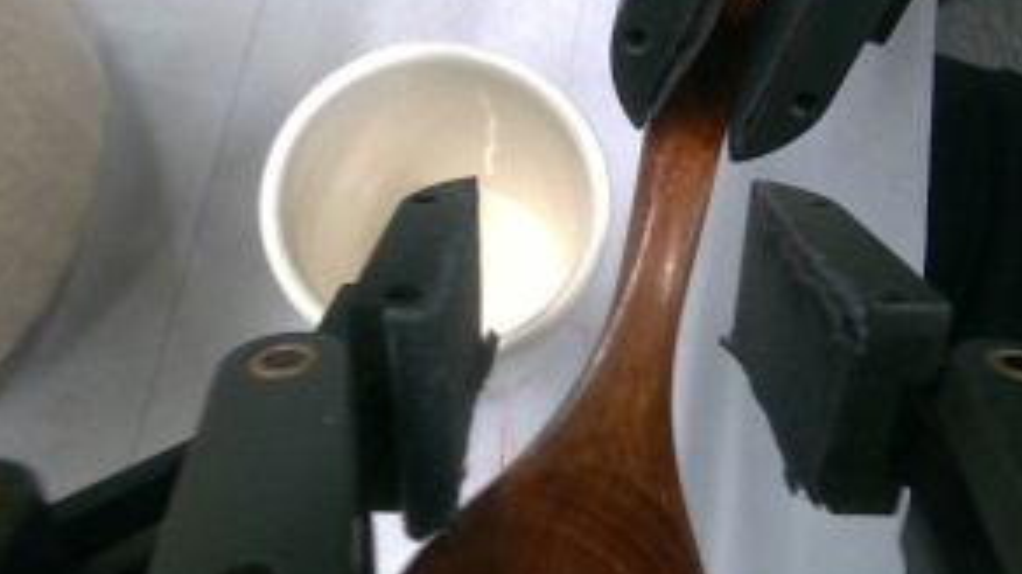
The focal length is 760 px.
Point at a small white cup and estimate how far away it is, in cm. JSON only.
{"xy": [428, 113], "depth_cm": 15.4}
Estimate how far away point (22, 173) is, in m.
0.16
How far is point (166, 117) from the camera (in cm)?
20.9
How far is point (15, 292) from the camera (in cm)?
16.7
